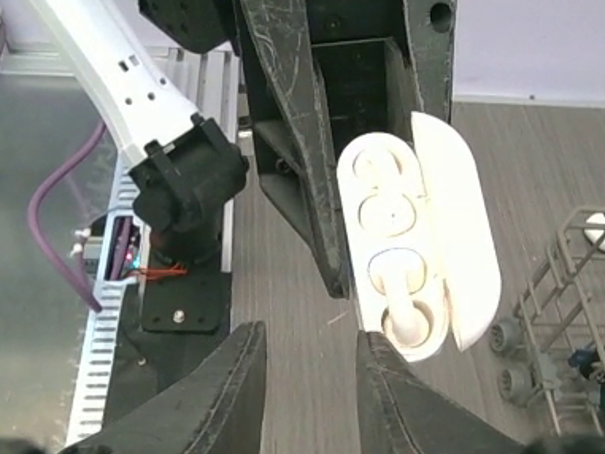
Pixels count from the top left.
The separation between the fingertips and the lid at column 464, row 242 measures five centimetres.
